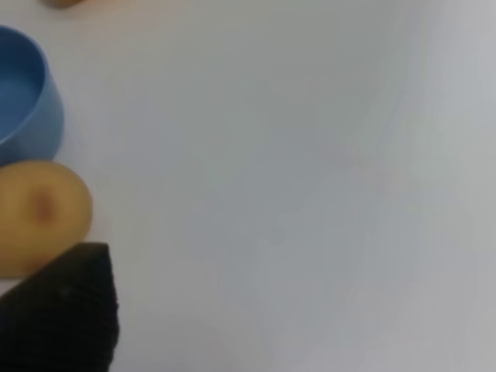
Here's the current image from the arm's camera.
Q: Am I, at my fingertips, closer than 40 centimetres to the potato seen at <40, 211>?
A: yes
